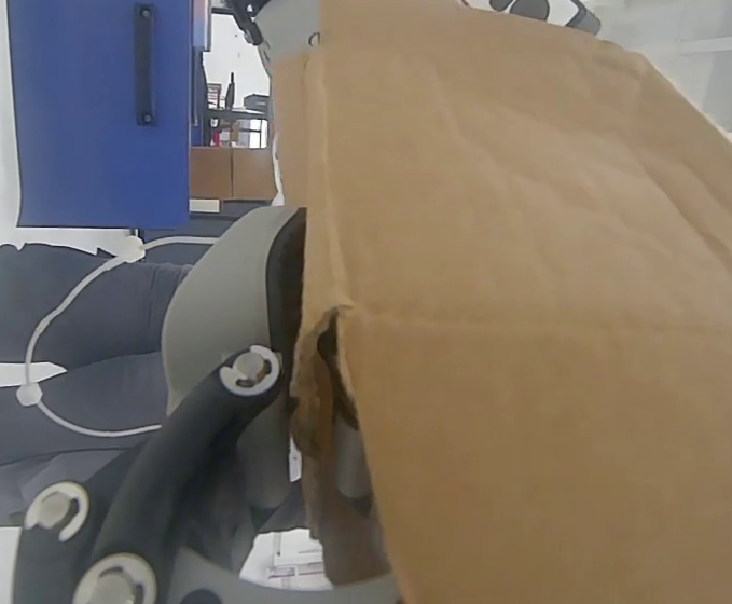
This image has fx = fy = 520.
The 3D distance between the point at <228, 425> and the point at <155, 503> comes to 0.015 meters.
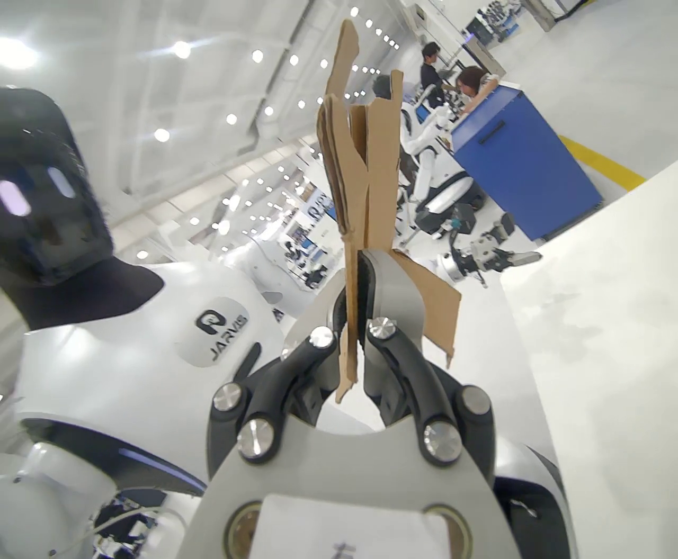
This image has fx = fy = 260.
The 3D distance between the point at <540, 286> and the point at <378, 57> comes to 7.233 meters.
